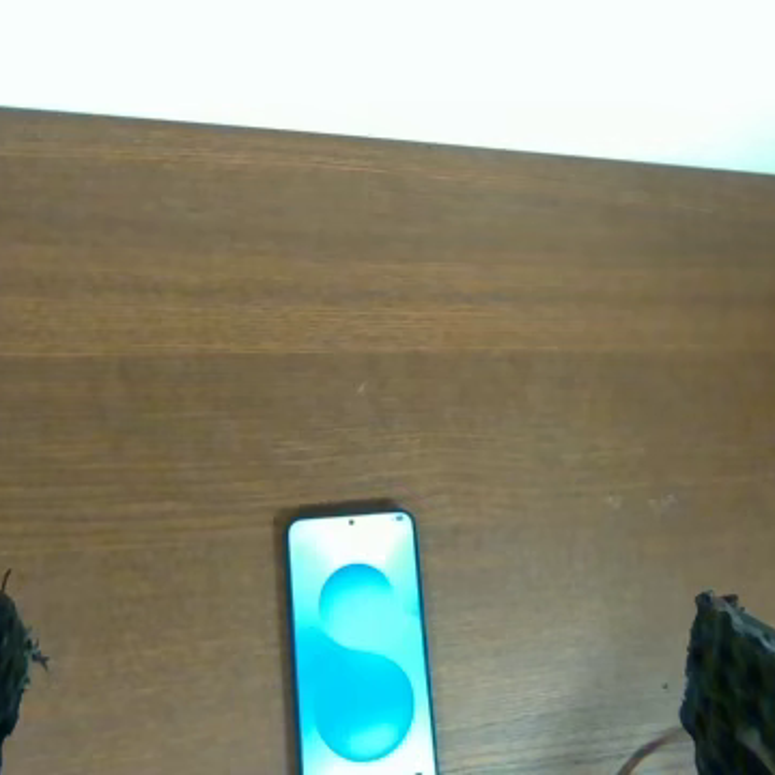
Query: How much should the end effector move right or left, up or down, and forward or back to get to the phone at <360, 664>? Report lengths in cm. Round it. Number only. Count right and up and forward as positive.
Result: [0, -23, 20]
